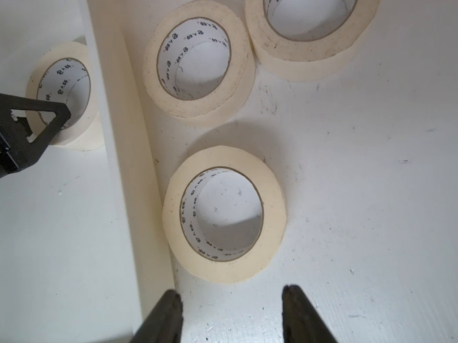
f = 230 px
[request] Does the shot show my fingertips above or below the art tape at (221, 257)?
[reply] below
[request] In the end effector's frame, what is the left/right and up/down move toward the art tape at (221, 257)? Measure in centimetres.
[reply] left: 1 cm, then down: 8 cm
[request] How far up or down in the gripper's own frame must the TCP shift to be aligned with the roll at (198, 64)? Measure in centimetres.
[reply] up: 7 cm
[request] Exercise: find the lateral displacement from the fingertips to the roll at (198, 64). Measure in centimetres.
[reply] left: 3 cm
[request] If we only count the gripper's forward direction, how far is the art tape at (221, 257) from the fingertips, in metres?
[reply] 0.10 m
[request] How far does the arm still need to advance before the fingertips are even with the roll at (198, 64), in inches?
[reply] 9 in
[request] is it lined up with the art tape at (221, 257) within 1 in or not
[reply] no
